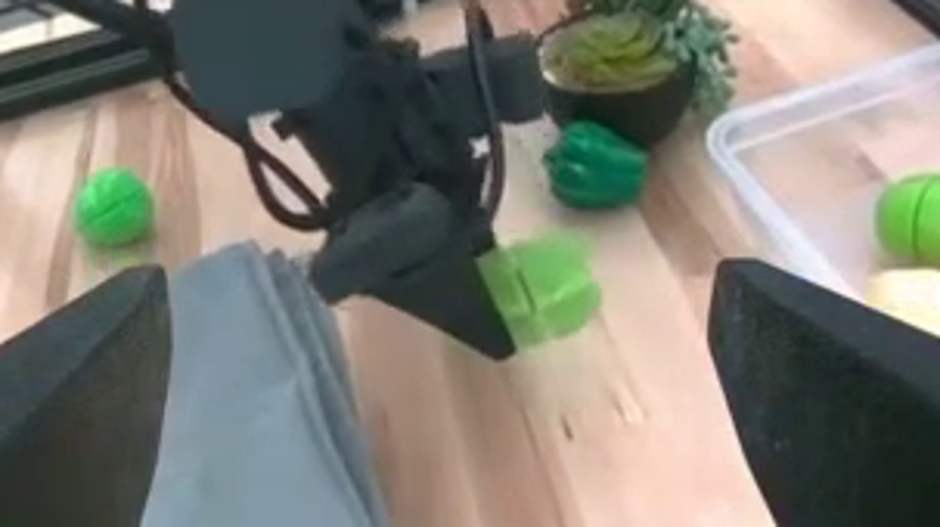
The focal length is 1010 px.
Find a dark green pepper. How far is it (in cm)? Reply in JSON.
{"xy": [597, 165], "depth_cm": 56.9}
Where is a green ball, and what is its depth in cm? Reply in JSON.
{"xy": [935, 209], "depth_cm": 47.2}
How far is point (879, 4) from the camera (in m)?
0.677
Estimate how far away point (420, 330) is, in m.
0.545
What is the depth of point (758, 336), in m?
0.096
